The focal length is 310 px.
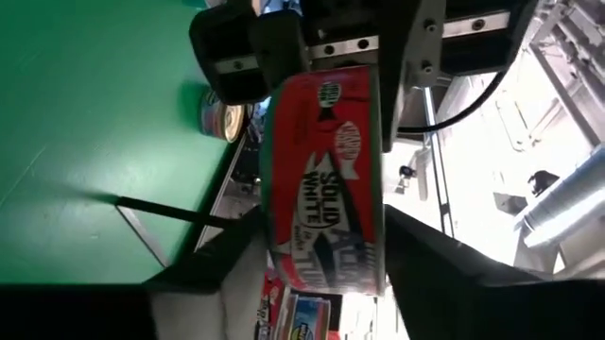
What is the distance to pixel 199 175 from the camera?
501mm

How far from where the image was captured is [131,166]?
1.033 feet

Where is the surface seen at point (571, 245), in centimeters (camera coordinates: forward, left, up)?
(222.8, -198.1, -57.0)

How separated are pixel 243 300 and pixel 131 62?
0.29 m

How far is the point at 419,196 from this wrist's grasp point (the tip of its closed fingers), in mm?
4535

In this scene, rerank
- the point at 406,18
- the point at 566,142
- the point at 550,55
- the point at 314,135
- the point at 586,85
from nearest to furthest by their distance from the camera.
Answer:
the point at 314,135, the point at 406,18, the point at 586,85, the point at 566,142, the point at 550,55

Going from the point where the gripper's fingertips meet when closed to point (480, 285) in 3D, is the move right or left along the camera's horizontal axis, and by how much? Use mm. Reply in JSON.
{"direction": "right", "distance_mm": 23}

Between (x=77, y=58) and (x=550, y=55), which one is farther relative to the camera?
(x=550, y=55)

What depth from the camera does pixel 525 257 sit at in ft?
7.55

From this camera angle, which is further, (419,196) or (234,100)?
(419,196)

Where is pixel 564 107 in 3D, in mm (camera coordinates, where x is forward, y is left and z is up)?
(2398, -2081, 474)

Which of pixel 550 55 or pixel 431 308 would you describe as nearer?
pixel 431 308

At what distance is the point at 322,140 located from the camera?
0.299ft

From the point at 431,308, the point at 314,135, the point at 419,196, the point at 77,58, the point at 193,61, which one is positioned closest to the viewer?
the point at 431,308

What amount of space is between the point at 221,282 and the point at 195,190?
0.46 m

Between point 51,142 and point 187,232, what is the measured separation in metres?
0.30

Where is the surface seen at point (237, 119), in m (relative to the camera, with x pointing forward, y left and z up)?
(0.500, 0.102, 0.078)

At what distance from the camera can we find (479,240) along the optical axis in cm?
290.0

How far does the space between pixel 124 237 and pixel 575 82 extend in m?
3.41

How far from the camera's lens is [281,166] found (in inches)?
3.67

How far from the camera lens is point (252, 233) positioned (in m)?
0.08

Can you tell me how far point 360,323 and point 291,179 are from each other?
509.1 centimetres

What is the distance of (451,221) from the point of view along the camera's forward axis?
10.627 ft

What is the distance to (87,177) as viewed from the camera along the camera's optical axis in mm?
257

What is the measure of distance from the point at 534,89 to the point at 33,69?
393.9 centimetres

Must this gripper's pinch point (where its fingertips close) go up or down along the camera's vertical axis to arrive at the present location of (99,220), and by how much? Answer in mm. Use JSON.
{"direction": "down", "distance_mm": 31}

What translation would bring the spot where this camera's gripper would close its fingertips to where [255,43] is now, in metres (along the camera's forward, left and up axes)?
(0.054, 0.034, 0.084)
